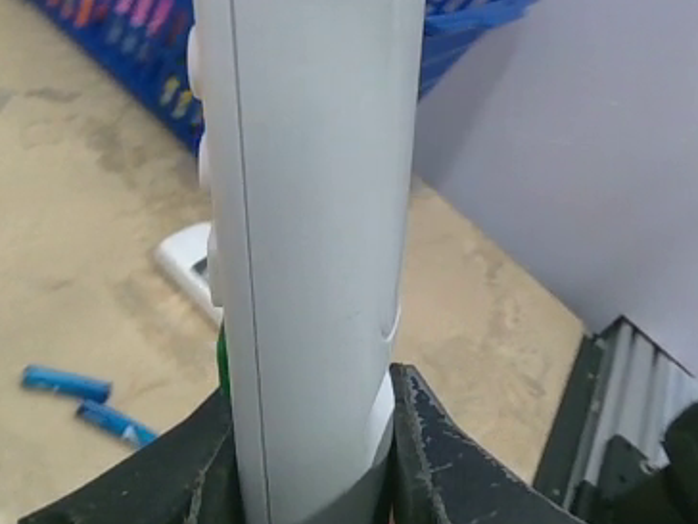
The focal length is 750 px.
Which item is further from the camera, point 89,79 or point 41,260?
point 89,79

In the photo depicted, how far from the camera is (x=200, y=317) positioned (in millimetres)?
473

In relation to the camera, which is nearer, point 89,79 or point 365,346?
point 365,346

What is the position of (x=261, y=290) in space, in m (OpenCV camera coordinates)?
(-0.009, 0.003, 0.080)

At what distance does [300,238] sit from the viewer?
7.6 centimetres

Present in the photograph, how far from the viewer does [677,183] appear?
69.9 cm

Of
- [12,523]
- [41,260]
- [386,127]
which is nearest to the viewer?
[386,127]

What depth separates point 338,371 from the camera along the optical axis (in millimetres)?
87

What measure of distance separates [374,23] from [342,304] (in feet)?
0.098

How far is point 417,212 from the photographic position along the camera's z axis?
71.2 centimetres

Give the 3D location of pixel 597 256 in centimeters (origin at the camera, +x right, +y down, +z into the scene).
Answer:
(25.7, -0.6, 76.4)

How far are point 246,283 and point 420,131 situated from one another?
72.2 centimetres

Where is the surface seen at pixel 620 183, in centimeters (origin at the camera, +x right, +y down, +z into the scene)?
(26.6, -7.7, 72.2)

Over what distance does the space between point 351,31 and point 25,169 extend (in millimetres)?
460

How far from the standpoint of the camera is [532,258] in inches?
31.20

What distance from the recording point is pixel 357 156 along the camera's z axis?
74 mm

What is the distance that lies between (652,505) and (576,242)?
1.066ft

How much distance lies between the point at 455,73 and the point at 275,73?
707 mm

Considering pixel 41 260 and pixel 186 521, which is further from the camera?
pixel 41 260

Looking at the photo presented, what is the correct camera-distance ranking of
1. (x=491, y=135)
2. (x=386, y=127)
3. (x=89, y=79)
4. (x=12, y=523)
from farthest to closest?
1. (x=491, y=135)
2. (x=89, y=79)
3. (x=12, y=523)
4. (x=386, y=127)

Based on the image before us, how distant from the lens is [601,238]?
2.473ft

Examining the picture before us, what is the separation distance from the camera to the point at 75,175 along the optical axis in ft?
1.634

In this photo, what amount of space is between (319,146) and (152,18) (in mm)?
515
